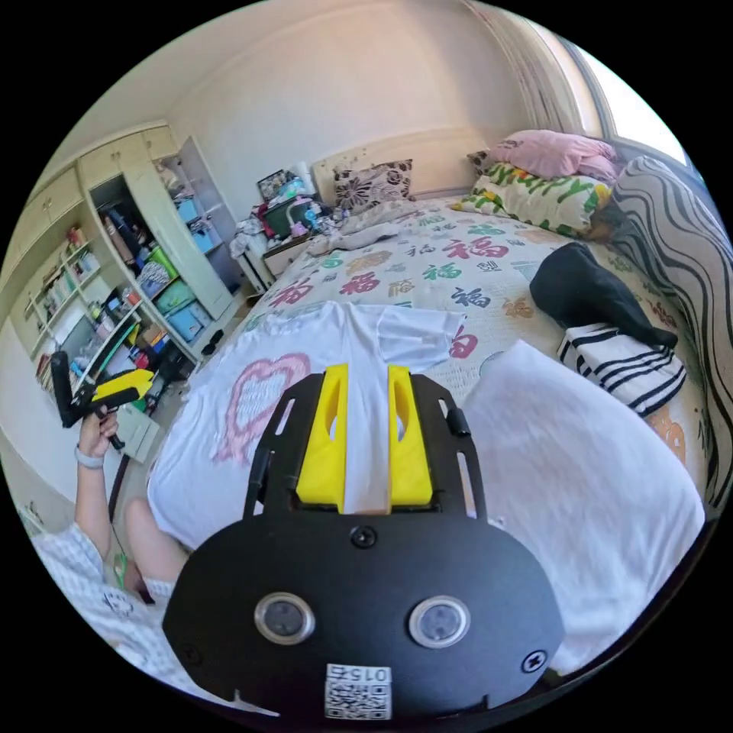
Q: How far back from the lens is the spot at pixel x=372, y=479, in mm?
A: It's about 263 mm away.
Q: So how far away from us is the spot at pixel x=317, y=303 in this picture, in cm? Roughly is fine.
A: 64 cm from the camera.
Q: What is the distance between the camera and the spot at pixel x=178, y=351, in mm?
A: About 1592 mm from the camera.
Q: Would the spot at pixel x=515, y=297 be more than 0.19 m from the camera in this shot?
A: Yes.
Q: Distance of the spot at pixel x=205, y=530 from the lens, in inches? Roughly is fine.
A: It's roughly 10 in from the lens.
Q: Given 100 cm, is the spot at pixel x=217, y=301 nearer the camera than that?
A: No.
